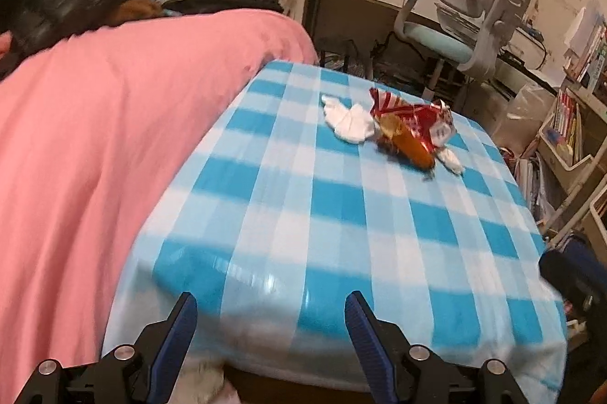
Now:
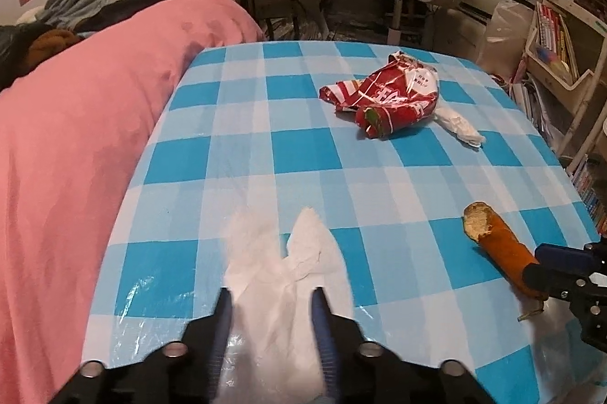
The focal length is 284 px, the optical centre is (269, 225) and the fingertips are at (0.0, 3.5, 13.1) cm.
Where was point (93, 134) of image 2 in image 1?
[192, 84]
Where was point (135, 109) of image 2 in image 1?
[223, 81]
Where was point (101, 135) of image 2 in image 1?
[197, 87]
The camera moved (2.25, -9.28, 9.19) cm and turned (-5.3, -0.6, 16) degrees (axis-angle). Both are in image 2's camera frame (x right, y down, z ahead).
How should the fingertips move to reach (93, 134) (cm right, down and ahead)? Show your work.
Match in image 1: (192, 84)
Lens distortion: too large to triangulate
Depth by eye ≈ 23.4 cm
Right of the camera ≈ -17.7 cm
Down from the camera ≈ -9.1 cm
From the fingertips = (right, down, depth) - fingertips = (-17.7, -9.1, 23.4) - (0.0, 3.5, 13.1) = (-17.7, -12.6, 10.3) cm
Would closing now pinch that exact spot? no
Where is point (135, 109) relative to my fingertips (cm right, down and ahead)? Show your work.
Match in image 1: (223, 81)
Lens distortion: too large to triangulate
Depth by eye ≈ 27.0 cm
Right of the camera ≈ -14.9 cm
Down from the camera ≈ -12.8 cm
From the fingertips = (right, down, depth) - fingertips = (-14.9, -12.8, 27.0) - (0.0, 3.5, 13.1) = (-14.9, -16.3, 13.9) cm
Would closing now pinch that exact spot? no
